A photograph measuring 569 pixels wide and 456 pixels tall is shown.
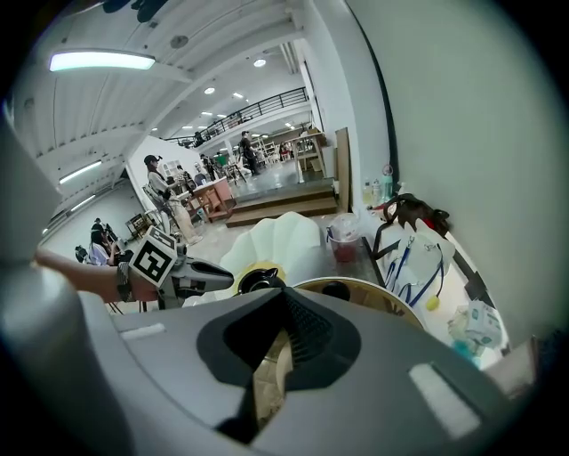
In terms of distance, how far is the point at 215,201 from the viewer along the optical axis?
2299 millimetres

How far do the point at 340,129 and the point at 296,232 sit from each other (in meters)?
1.343

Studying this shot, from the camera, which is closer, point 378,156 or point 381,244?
point 381,244

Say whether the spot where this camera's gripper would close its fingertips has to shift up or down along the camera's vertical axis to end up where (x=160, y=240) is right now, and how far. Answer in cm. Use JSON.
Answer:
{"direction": "up", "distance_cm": 2.4}

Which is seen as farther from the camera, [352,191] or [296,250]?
[352,191]

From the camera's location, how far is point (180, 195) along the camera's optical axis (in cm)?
271.5

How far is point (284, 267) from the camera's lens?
0.919 m

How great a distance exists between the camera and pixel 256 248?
3.598 feet

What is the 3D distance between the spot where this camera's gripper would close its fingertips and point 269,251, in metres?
0.962

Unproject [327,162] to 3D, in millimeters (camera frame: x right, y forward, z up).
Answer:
(691, 2029, 991)

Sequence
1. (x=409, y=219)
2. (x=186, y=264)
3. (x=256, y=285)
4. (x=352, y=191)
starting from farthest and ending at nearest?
(x=352, y=191) → (x=409, y=219) → (x=256, y=285) → (x=186, y=264)

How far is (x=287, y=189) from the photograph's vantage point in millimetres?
2405

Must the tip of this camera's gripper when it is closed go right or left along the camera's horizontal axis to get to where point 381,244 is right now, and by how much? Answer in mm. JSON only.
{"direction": "right", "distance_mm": 590}

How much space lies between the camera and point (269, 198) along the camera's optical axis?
236.4 centimetres

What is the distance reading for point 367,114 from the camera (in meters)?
0.707

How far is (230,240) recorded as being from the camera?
1941 mm

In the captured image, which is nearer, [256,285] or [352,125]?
[256,285]

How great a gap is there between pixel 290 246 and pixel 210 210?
2.583 m

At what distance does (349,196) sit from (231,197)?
221.7 cm

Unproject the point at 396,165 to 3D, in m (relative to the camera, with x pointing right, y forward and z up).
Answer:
(0.845, 0.799, 0.441)

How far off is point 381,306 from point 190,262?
60.5 cm

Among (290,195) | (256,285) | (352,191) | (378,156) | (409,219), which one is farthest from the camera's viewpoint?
(290,195)

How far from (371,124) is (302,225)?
886 mm

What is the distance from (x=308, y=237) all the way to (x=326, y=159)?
69.55 inches

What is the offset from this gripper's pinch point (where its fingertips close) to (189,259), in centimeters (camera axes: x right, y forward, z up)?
(-19.0, 13.5, -2.2)

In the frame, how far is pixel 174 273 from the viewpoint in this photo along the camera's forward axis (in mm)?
185

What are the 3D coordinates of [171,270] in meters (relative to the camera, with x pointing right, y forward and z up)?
(-0.194, 0.183, -0.080)
